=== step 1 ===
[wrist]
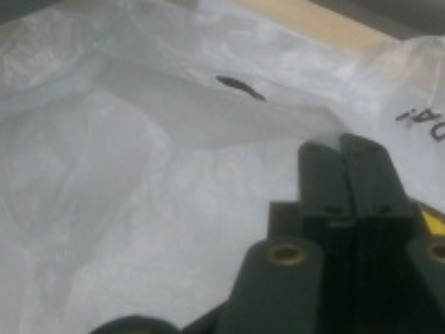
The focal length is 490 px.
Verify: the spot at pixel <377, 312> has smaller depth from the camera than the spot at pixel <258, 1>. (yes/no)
Yes
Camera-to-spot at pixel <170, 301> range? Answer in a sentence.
That's 0.256m.
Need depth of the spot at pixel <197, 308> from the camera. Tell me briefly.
0.253m, roughly.
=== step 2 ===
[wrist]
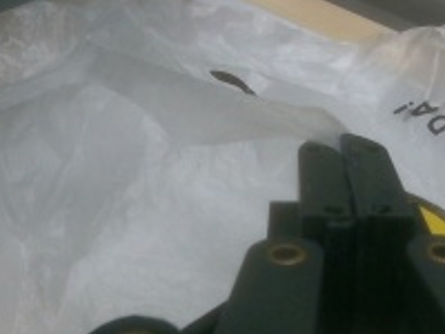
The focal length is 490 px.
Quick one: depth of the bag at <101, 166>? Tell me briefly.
Roughly 0.311m.
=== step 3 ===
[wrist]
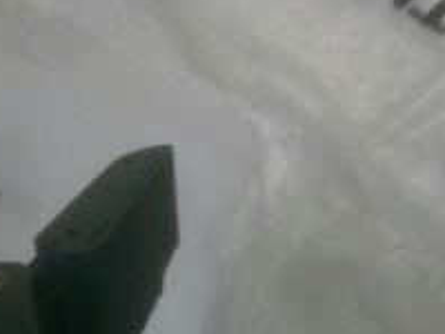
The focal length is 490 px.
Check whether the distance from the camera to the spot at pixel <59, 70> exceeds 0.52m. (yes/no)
No
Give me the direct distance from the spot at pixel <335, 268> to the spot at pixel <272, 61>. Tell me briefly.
Around 0.089m.
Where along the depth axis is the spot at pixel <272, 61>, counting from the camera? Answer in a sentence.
Its depth is about 0.197m.
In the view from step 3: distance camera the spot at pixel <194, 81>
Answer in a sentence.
It's about 0.197m away.
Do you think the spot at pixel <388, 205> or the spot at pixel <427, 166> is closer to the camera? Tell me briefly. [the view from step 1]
The spot at pixel <388, 205>, I think.
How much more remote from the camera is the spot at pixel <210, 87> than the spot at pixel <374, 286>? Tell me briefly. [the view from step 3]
About 0.044m further away.
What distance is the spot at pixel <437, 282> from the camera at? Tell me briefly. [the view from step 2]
Around 0.060m.
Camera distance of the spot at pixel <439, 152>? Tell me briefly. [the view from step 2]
0.271m from the camera.
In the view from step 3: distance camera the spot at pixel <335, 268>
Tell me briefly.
0.154m, roughly.
